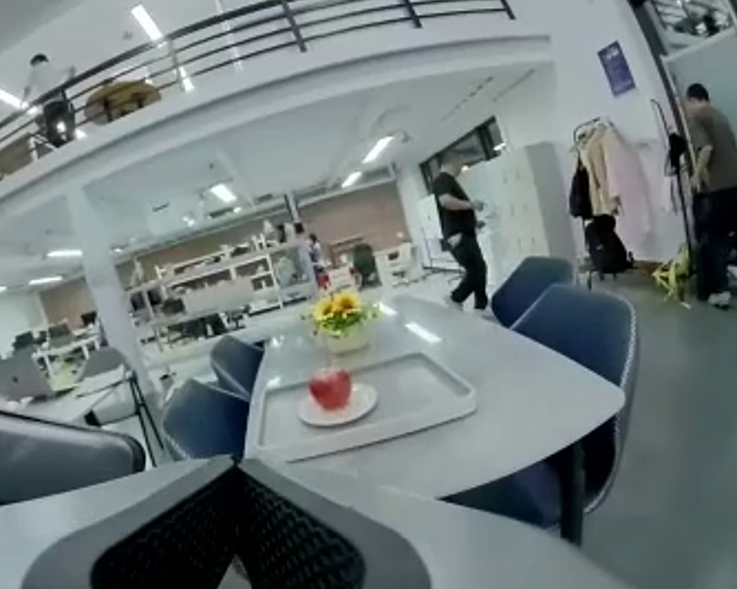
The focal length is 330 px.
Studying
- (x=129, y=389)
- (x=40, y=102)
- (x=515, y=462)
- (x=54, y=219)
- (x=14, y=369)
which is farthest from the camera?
(x=54, y=219)

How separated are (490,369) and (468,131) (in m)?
5.262

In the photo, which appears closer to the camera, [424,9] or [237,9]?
[237,9]

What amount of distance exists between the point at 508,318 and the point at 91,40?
4.808 metres

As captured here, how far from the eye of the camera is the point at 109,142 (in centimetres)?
222.8

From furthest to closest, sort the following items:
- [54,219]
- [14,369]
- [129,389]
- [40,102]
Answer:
[54,219] > [40,102] > [129,389] > [14,369]

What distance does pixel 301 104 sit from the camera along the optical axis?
2.737 meters

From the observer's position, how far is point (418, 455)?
45.8cm

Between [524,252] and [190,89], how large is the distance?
3.968 m

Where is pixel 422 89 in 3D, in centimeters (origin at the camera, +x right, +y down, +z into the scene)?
(70.1, -216.8, 346.4)

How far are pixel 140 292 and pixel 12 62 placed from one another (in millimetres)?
3365

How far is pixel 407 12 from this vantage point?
2991mm

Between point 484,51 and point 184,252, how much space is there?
366.6 cm

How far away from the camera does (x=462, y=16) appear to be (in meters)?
3.061

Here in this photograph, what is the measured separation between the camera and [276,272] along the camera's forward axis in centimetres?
322.6

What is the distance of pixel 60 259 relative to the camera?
348.1 centimetres

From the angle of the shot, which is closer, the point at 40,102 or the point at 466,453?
the point at 466,453

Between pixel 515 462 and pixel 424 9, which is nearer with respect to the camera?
pixel 515 462

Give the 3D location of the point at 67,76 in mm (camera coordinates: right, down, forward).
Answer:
(-3065, -2564, 2274)

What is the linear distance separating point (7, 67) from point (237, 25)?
2.887 metres

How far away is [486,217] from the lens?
4727 millimetres

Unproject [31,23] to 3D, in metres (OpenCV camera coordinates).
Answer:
(-3.161, -3.040, 1.710)

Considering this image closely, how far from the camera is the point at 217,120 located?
254.9 cm
